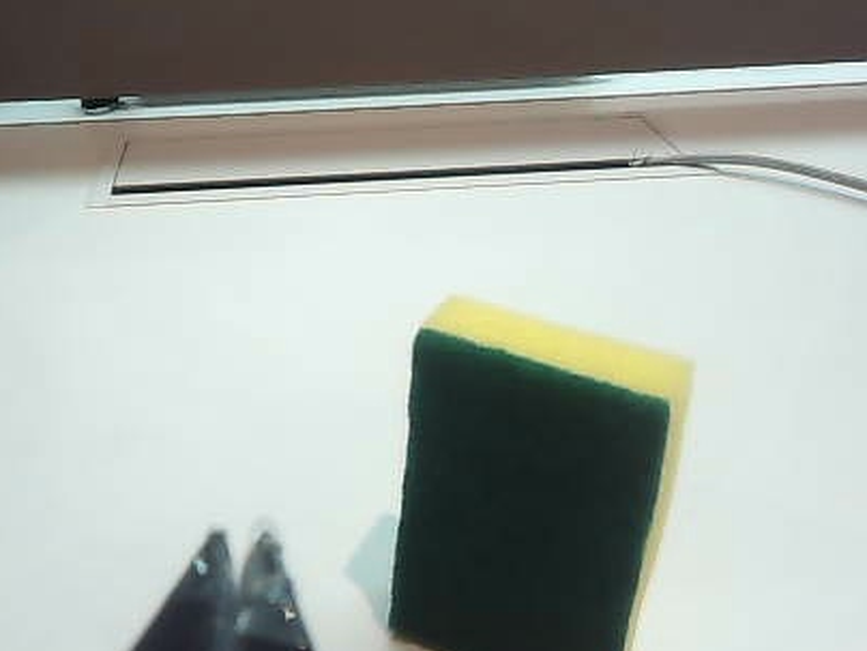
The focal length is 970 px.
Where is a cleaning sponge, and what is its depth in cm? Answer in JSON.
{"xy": [546, 428], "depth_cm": 26.3}
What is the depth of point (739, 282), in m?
0.500
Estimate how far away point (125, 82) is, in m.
0.736
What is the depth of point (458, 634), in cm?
29.5
